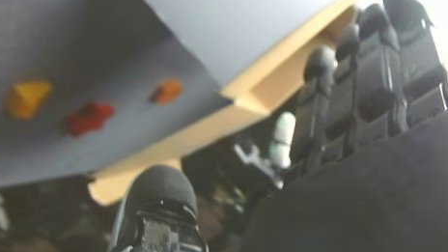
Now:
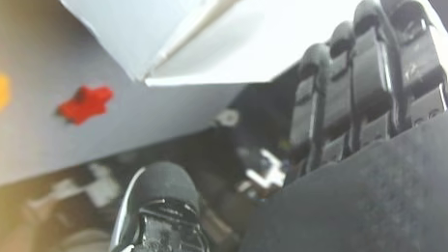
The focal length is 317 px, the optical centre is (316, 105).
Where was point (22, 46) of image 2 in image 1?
[72, 62]
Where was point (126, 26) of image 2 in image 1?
[231, 62]
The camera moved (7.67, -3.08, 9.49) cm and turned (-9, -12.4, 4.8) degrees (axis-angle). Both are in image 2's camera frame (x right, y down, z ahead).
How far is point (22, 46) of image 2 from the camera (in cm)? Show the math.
Match in image 1: (72, 62)
Lens distortion: too large to triangulate
Depth by eye: about 28.2 cm
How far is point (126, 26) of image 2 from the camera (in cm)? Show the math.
Match in image 1: (231, 62)
Lens distortion: small
With the camera's turn undone = (231, 62) rotated by (9, 12.4, -4.8) degrees = (295, 17)
Disparity in x = 295 - 126 = 169 px
Pixels from centre = 295 - 316 = -21 px
Depth = (focal length * move right - pixels from centre * move ahead) / disparity = (317 * 7.67 - (-21) * 9.49) / 169 = (2431.39 - (-199.29)) / 169 = 2630.68 / 169 = 15.6 cm
